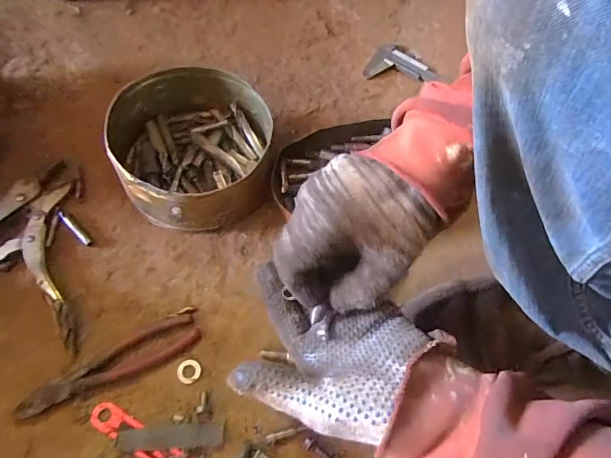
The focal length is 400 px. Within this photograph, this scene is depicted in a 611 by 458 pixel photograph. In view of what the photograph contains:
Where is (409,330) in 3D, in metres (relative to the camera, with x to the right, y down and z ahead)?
(0.078, 0.077, 0.305)

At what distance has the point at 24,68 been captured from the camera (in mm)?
584

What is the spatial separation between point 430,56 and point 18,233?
0.64 m

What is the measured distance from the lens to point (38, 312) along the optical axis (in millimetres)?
416

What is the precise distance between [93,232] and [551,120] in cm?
47.1

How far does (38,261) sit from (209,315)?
0.619 feet

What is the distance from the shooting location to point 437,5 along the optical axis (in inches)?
29.07

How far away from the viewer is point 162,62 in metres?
0.63

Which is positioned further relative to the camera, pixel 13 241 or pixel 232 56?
pixel 232 56

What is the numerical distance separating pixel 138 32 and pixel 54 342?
493 mm

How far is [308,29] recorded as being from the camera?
69.6 centimetres

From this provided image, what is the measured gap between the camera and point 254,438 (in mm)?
392

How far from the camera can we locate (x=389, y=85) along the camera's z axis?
2.152ft

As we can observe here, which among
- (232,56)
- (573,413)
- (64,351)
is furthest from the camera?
(232,56)

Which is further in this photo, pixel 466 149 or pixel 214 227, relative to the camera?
pixel 214 227

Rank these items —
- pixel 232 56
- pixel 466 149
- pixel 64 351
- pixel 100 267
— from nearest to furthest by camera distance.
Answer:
1. pixel 466 149
2. pixel 64 351
3. pixel 100 267
4. pixel 232 56

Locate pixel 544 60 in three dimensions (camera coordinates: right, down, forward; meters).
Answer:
(0.088, -0.062, 0.149)

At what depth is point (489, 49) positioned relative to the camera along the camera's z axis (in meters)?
0.16

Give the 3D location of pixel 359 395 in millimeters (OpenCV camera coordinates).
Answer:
(34, 106, 256)

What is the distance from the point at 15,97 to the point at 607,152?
0.65 metres

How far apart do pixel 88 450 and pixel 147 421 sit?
5.4cm

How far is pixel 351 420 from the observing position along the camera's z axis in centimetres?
25.1

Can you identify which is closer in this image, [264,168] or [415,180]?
[415,180]
